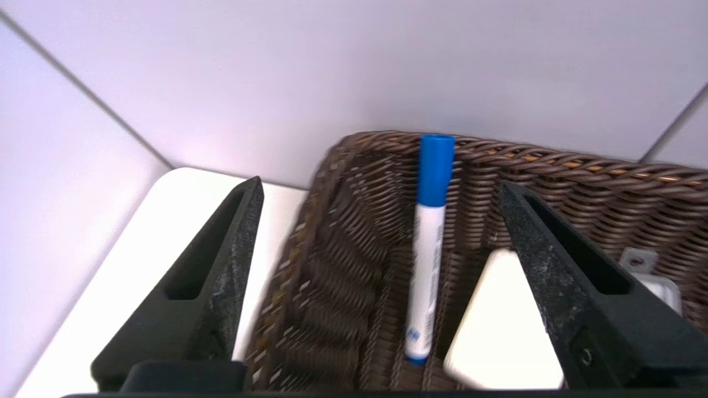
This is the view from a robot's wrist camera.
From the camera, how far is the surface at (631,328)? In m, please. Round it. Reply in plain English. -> Relative to the camera, the surface at (631,328) sits at a depth of 0.07 m.
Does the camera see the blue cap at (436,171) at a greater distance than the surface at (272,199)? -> No.
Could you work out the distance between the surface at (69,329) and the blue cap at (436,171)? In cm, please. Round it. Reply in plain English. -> The actual distance between the surface at (69,329) and the blue cap at (436,171) is close to 34 cm.
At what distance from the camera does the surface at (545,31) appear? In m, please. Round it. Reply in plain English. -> Measured from the camera, the surface at (545,31) is 0.14 m away.
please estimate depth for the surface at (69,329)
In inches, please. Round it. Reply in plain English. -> The camera is separated from the surface at (69,329) by 12 in.
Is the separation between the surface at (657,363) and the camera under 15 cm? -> Yes.
